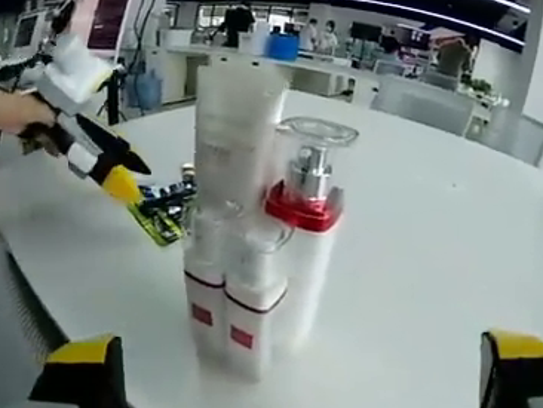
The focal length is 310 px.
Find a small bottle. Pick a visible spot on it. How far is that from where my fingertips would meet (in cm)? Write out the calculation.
Where the fingertips would meet: pixel (328, 326), depth ≈ 12.8 cm
Small bottle: pixel (254, 293), depth ≈ 14.7 cm
Ahead = object depth − fingertip depth = 14.7 − 12.8 = 1.9 cm
Right of the fingertips ≈ -3.5 cm
Down from the fingertips ≈ -0.9 cm
Total distance = √(ahead² + right² + down²) = √(1.9² + (-3.5)² + (-0.9)²) = 4.1 cm
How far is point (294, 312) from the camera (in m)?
0.181
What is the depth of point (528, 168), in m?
0.842
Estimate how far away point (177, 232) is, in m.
0.318
